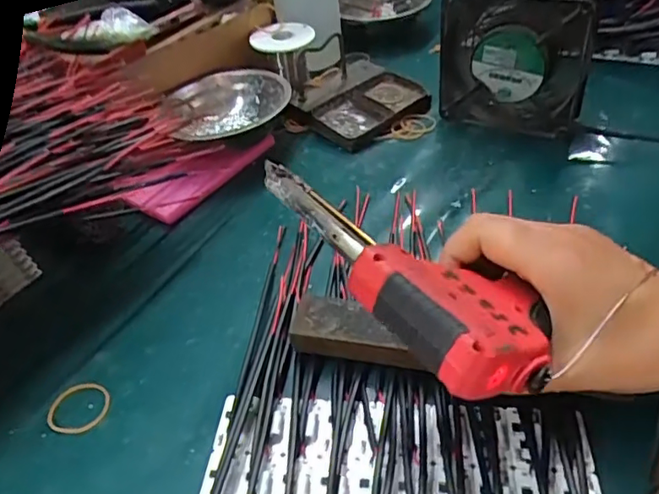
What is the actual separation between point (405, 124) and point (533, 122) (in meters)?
0.113

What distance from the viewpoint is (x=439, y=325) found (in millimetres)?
236

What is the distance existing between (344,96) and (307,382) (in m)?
0.324

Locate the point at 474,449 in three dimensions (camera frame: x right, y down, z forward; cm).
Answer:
(7.6, 10.6, 29.1)

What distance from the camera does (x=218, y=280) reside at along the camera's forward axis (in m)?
0.414

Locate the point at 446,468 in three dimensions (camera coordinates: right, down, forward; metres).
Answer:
(0.060, 0.112, 0.284)

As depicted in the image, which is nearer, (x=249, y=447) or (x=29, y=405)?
(x=249, y=447)

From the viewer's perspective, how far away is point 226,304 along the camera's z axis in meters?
0.393

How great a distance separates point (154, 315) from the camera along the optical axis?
0.392 m

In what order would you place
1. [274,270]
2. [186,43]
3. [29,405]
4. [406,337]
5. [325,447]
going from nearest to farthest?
[406,337] → [325,447] → [29,405] → [274,270] → [186,43]

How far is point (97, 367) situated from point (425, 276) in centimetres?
22.4

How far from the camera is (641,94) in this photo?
54.2 centimetres

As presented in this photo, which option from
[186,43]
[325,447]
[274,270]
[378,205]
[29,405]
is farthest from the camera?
[186,43]

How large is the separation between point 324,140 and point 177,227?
0.532ft

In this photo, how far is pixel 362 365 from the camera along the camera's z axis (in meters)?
0.333

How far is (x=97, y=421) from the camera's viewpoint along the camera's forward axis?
330 millimetres

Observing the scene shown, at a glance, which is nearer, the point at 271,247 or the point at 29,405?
the point at 29,405

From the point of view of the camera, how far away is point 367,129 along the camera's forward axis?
20.92 inches

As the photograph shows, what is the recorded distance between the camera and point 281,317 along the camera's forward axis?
1.190ft

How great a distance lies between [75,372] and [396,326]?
22.0 cm

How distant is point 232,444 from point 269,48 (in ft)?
1.307

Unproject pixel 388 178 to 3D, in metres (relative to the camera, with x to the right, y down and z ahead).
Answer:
(0.051, -0.060, 0.483)
